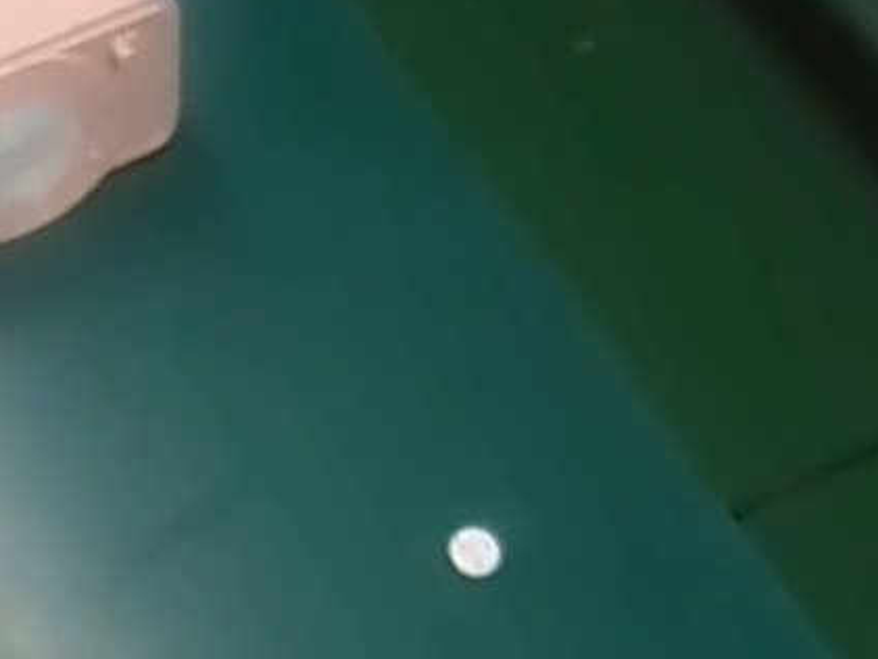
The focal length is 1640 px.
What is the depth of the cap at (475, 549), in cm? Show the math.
Endpoints: (446, 552), (504, 552)
Real size ≈ 2.4 cm
Apparent size = 504 - 446 = 58 px
Distance from the camera = focal length · real size / apparent size = 1640 · 2.4 / 58 = 67.9 cm
